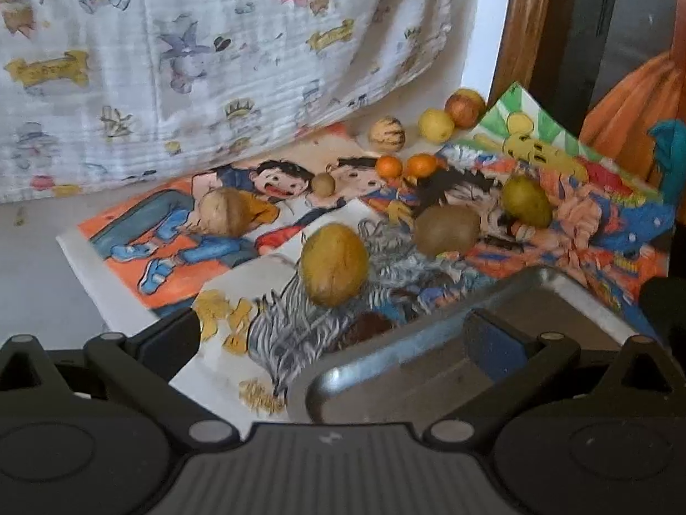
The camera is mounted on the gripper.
- Give your best guess for how wide the lemon is.
A) 6 inches B) 4 inches C) 2 inches
- C)
- Can I get the width of the brown kiwi-like fruit located at 445,228?
A) 2 inches B) 3 inches
- A)
- The metal tray and the brown kiwi-like fruit located at 445,228: which one is nearer to the camera?
A) the brown kiwi-like fruit B) the metal tray
- B)
- I need the width of the yellow-brown fruit located at 333,264.
A) 2 inches B) 3 inches
- A)
- What's the z-distance of the red apple from the camera?
A) 50 inches B) 27 inches
- B)
- which one is more distant the green fruit located at 525,201 or the striped fruit located at 386,134
A) the green fruit B) the striped fruit
- B)
- Which one is more distant from the lens: the walnut-like fruit located at 222,208 or the printed cloth?
A) the printed cloth B) the walnut-like fruit
- B)
- Can you tell how far the lemon is from the camera?
A) 24 inches B) 11 inches C) 53 inches
- A)
